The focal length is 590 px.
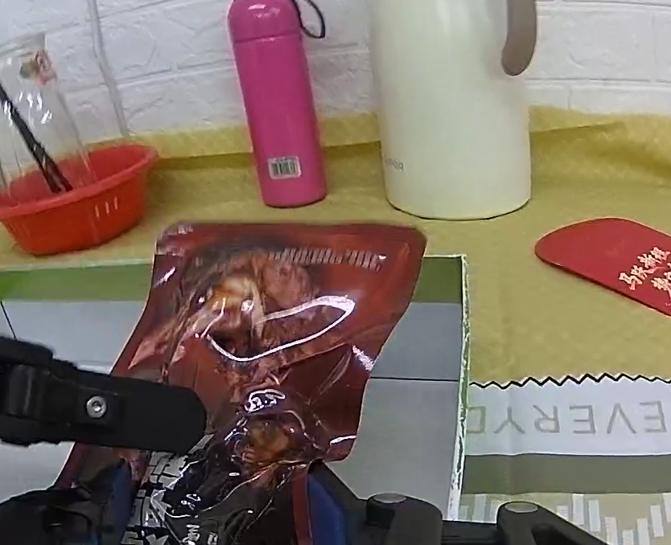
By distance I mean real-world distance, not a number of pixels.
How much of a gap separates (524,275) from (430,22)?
0.199m

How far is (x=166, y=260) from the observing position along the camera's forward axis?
8.23 inches

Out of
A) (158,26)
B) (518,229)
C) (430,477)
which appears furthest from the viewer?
(158,26)

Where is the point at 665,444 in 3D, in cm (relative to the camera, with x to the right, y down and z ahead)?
(15.2, 7.1, 23.3)

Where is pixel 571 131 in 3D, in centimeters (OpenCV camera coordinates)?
(22.7, -13.4, 52.9)

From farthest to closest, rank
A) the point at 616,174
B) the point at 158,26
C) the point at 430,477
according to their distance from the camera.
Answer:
the point at 158,26, the point at 616,174, the point at 430,477

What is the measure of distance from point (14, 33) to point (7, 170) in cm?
19.5

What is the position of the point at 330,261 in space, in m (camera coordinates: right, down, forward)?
(-0.002, -0.003, 0.187)

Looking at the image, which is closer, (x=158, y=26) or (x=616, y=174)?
(x=616, y=174)

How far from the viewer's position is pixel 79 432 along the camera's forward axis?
0.328 feet

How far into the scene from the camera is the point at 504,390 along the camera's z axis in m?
0.284

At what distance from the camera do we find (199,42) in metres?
0.574

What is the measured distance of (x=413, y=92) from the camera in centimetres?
46.1

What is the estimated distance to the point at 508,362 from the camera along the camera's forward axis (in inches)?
12.03

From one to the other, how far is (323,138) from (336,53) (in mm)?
86

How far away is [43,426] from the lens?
0.090m

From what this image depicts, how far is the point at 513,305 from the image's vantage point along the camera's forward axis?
14.09 inches

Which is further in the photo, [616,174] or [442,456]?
[616,174]

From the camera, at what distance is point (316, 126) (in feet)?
1.779

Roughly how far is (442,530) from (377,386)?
0.661ft

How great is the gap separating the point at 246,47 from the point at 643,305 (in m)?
0.375

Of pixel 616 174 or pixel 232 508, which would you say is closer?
pixel 232 508

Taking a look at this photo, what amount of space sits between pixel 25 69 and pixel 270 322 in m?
0.459
